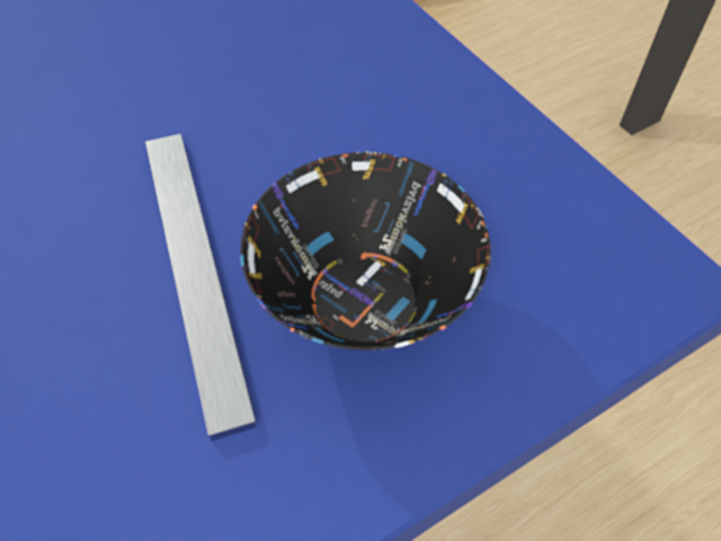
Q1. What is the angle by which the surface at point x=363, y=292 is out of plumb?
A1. About 90 deg.

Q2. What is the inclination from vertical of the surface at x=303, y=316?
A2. About 34 deg.

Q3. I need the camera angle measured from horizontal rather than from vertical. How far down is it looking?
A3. About 54 deg.

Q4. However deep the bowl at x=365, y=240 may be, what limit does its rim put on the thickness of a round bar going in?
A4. About 109 mm.

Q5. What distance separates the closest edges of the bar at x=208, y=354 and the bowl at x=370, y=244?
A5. About 32 mm.

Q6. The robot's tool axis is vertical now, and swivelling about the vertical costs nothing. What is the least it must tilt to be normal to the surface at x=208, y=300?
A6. About 0 deg.

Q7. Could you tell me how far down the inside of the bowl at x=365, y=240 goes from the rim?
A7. About 46 mm.

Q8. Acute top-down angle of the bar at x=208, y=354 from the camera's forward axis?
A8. About 18 deg.

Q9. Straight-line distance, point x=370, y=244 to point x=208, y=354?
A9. About 98 mm.

